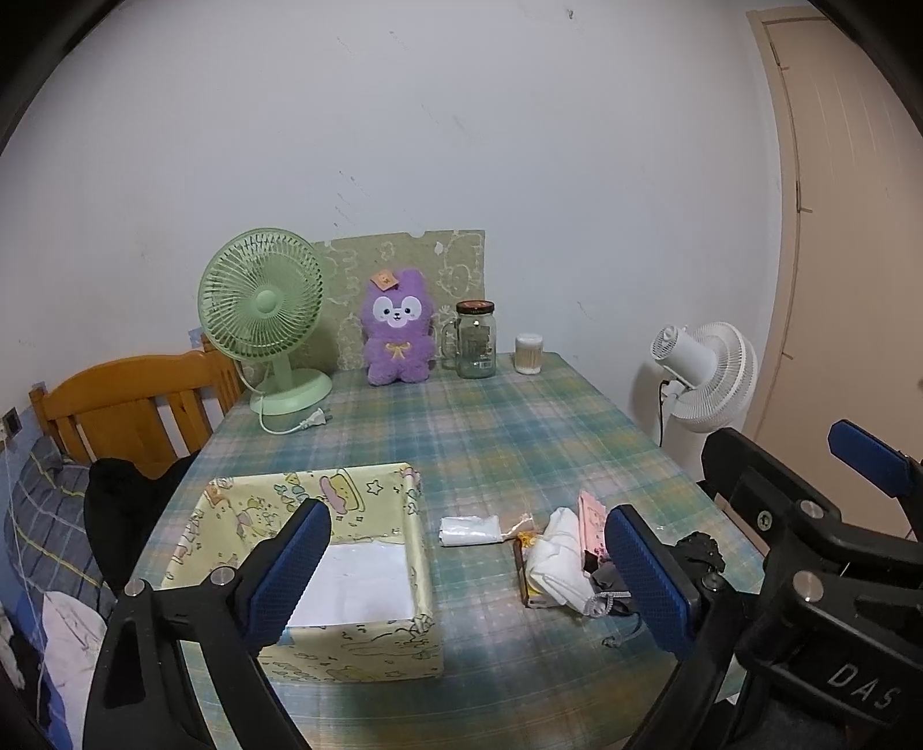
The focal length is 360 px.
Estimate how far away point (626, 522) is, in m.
0.101
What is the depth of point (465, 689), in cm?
20.0
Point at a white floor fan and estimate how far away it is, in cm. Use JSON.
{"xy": [709, 363], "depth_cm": 68.9}
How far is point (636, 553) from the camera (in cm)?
8.9
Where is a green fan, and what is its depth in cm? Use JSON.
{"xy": [261, 290], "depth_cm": 44.6}
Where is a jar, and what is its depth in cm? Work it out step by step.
Position in the image: (476, 332)
Edges: (468, 300), (469, 378)
Apparent size = sqrt((469 - 468)^2 + (378 - 300)^2) = 78 px
Real size ≈ 14.6 cm
Depth = focal length * real size / apparent size = 360 * 14.6 / 78 = 67.4 cm
